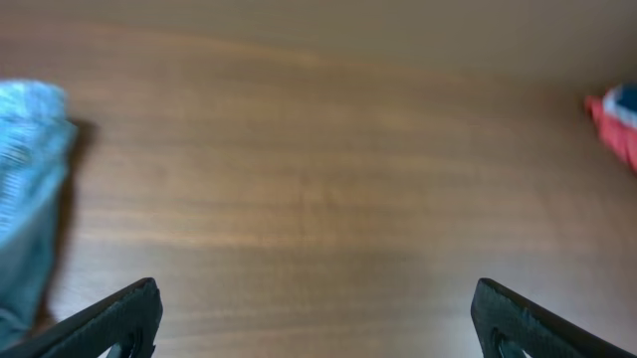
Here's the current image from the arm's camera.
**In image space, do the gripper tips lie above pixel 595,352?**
Yes.

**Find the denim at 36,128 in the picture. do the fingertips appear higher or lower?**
Lower.

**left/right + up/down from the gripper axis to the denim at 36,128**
Left: 28.4 cm, down: 2.3 cm.

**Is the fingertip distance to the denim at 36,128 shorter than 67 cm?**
Yes.

